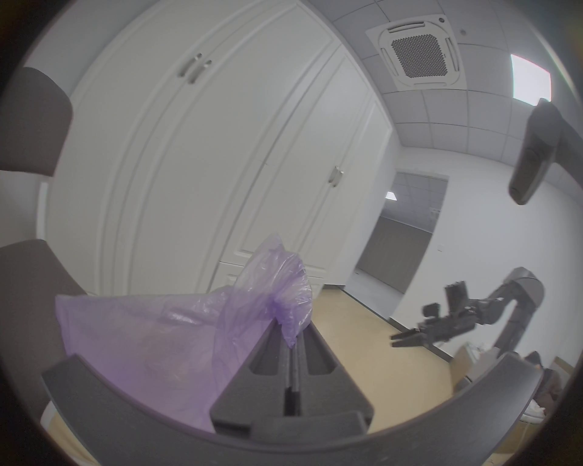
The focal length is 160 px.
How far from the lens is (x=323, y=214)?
0.877 m

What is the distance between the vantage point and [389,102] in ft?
5.467

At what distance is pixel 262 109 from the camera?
492mm

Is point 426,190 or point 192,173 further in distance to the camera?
point 426,190

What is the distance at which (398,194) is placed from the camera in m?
4.152

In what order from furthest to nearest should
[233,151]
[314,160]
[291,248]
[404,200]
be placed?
[404,200]
[291,248]
[314,160]
[233,151]

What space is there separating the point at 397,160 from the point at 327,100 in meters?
2.626

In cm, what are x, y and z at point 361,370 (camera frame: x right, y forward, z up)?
(49.6, 83.0, -96.5)

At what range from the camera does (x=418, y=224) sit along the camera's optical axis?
4.995 metres

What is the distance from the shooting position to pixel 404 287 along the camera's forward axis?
4.386 metres

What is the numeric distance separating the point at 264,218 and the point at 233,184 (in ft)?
0.662

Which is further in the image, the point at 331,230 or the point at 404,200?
the point at 404,200

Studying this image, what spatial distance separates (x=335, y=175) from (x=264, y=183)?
424mm

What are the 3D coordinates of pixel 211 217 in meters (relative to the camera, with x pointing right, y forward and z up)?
(-0.294, 0.538, 0.058)

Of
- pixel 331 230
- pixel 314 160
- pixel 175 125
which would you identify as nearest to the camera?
pixel 175 125

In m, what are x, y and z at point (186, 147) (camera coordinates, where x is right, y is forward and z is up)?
(-0.337, 0.406, 0.276)

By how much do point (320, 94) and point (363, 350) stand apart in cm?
180.2

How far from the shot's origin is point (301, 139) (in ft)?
2.060

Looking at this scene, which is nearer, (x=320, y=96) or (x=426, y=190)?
(x=320, y=96)

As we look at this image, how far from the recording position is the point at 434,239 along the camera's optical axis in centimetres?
176.1

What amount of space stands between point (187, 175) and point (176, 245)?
252 millimetres

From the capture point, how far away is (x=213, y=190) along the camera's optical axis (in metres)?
0.511

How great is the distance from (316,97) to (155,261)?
0.968 meters
